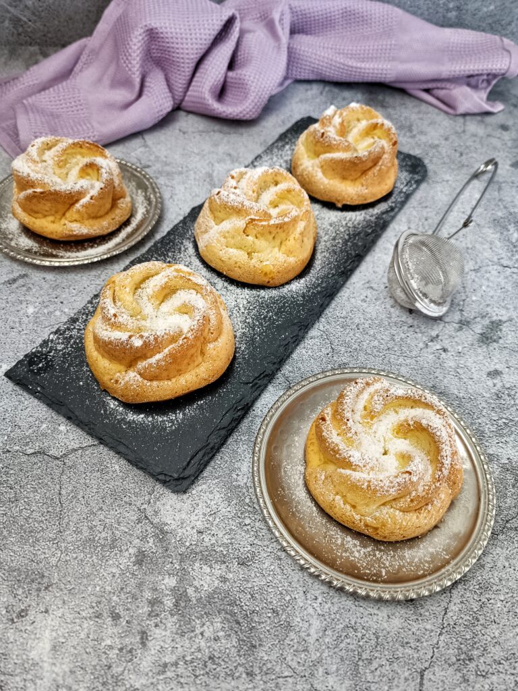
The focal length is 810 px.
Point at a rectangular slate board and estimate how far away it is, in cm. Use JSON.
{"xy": [254, 332], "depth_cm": 49.4}
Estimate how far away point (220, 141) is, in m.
0.661
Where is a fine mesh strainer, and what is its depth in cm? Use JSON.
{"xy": [432, 260], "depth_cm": 53.6}
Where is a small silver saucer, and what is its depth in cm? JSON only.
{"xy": [344, 543], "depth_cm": 40.3}
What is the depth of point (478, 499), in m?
0.421
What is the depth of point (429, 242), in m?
0.546
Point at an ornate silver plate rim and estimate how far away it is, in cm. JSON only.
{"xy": [351, 581], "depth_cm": 38.8}
